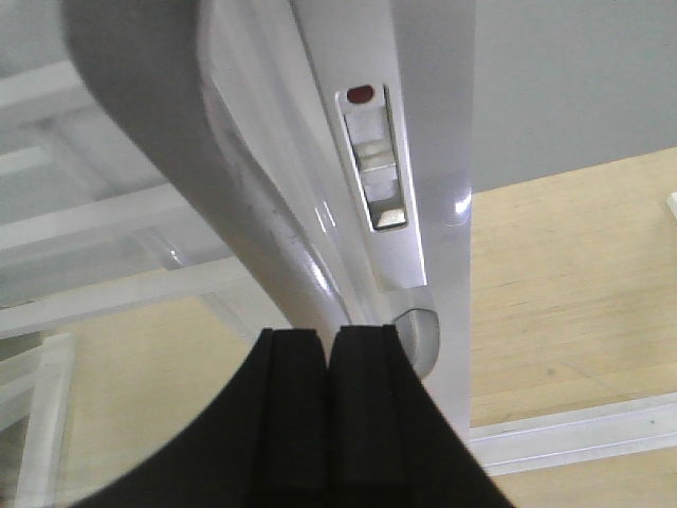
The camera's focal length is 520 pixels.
how far away is pixel (547, 161) from the camera in this shot
Answer in metres.
I'd estimate 1.280 metres.
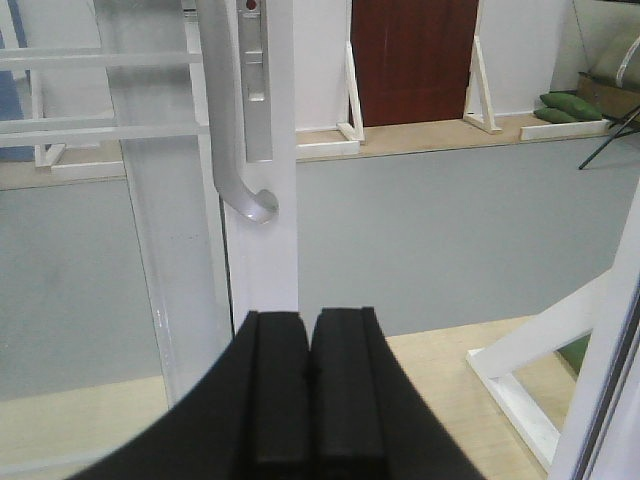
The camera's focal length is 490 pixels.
how far away is pixel (430, 296) from the camera in this shot
Answer in metres.
I'd estimate 1.638 metres.
